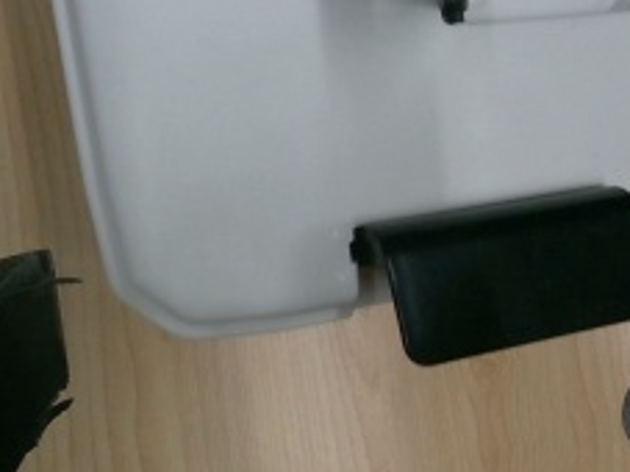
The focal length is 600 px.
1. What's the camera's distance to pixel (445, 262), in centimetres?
about 13.0 centimetres
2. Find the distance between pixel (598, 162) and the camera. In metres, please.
about 0.152 metres
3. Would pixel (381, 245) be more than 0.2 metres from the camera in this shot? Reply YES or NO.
NO
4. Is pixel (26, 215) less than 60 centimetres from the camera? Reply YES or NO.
YES
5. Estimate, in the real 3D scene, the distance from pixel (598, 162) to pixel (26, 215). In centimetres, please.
about 21.9 centimetres
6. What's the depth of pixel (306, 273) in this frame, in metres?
about 0.135 metres
